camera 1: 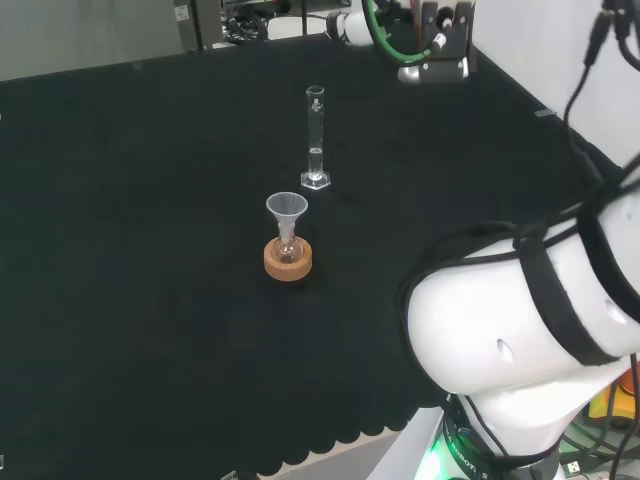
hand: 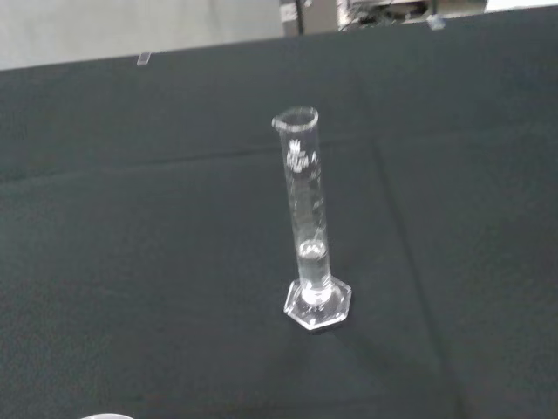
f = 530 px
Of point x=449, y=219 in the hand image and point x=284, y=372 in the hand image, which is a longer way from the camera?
Point x=449, y=219 in the hand image is further away.
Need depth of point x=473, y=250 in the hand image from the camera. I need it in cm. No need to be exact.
51 centimetres or so.
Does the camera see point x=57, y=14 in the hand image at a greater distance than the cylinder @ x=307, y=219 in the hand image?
yes
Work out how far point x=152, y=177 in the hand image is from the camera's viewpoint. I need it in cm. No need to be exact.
Roughly 65 centimetres.
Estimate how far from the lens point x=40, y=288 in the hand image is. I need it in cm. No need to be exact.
That's 54 centimetres.
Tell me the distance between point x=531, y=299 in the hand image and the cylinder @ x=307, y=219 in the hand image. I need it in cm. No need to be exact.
I get 22 centimetres.
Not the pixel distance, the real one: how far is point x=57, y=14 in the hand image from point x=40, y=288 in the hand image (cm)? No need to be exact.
About 167 centimetres apart.
